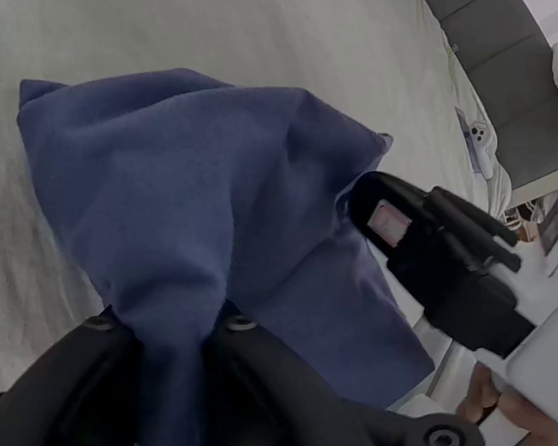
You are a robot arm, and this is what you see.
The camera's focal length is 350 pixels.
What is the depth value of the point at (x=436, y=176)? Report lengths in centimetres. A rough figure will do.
The distance from the camera to the point at (x=436, y=176) is 49 cm.

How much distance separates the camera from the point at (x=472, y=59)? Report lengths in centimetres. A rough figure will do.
The z-distance from the camera to the point at (x=472, y=59) is 80 cm.

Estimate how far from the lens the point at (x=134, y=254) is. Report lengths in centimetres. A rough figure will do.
The range from the camera to the point at (x=134, y=254) is 9 cm.

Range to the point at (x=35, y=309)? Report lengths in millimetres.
The estimated depth of the point at (x=35, y=309) from the camera is 103 mm.

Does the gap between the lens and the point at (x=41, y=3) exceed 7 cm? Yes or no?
Yes

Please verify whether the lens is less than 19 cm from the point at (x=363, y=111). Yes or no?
No

